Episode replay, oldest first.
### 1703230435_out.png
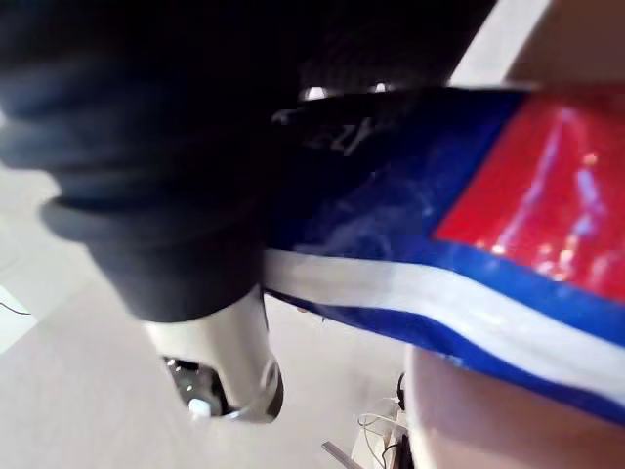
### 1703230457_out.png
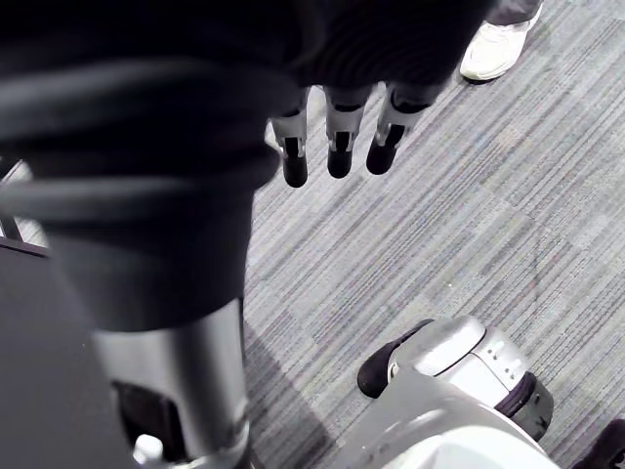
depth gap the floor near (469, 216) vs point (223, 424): 48 cm.
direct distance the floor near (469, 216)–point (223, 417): 60 cm.
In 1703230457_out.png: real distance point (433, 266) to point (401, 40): 55 cm.
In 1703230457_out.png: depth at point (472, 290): 54 cm.
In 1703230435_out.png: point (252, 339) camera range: 9 cm.
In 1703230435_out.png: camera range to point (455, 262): 7 cm.
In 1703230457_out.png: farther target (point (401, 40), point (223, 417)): Point (223, 417).
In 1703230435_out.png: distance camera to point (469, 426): 15 cm.
